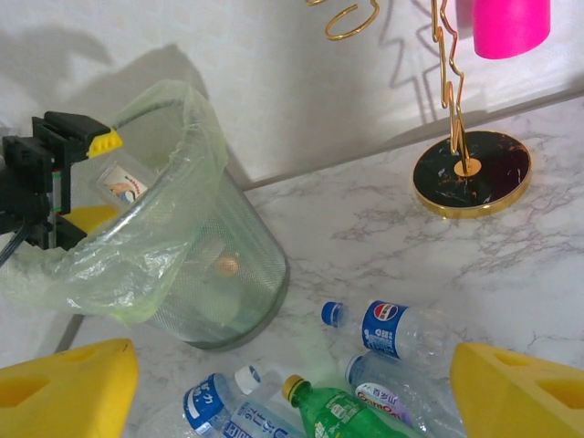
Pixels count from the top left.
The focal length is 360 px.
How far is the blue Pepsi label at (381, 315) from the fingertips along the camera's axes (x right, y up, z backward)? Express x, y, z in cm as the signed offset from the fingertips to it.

(9.9, -6.7, -30.2)

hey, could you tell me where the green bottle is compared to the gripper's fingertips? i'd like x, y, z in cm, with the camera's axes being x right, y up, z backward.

(3.9, -15.3, -25.9)

